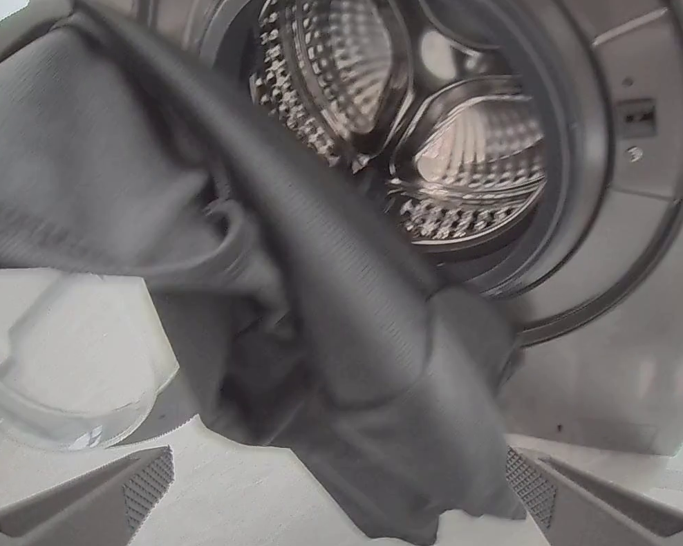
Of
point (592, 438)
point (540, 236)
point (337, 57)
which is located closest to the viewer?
point (540, 236)

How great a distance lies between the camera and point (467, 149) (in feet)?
1.705

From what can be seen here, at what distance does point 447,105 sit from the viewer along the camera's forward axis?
0.487m

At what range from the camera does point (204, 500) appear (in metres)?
0.642

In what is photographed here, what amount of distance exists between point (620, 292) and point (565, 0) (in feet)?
0.660

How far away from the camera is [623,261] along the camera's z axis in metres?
0.213

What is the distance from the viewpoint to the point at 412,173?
59.5 centimetres

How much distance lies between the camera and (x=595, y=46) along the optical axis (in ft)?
0.460

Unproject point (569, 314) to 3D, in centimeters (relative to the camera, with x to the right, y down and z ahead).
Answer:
(19.1, 3.5, 27.1)

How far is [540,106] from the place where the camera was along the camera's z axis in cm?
17.6

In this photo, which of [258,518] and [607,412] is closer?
[607,412]

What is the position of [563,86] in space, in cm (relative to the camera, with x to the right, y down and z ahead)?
(12.0, -10.0, 16.3)

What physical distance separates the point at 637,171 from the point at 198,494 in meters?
0.868

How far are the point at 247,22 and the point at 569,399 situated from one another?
19.11 inches

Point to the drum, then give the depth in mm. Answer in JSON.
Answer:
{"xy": [384, 113], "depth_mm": 542}

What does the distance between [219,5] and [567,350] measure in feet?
1.331

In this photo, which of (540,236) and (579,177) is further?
(540,236)

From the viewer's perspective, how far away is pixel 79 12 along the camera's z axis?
0.274 feet
